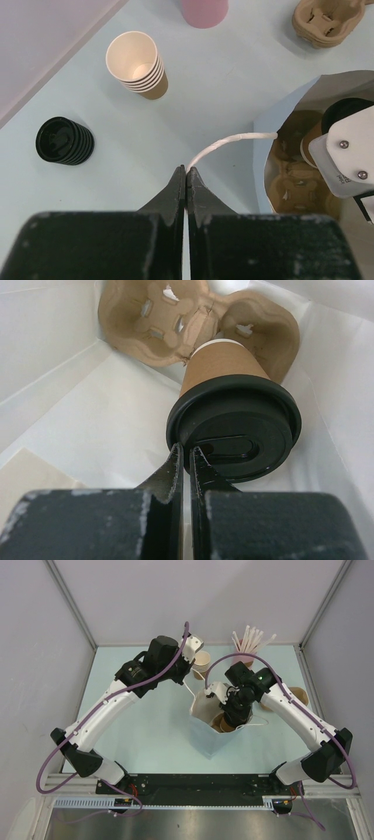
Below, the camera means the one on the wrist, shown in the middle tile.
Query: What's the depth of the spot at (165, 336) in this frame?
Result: About 0.275 meters
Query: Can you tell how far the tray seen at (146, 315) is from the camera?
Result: About 0.274 meters
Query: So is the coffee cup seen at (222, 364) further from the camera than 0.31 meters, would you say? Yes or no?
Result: No
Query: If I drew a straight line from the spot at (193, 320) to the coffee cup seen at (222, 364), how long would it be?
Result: About 0.099 meters
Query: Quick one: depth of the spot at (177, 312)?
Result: About 0.259 meters
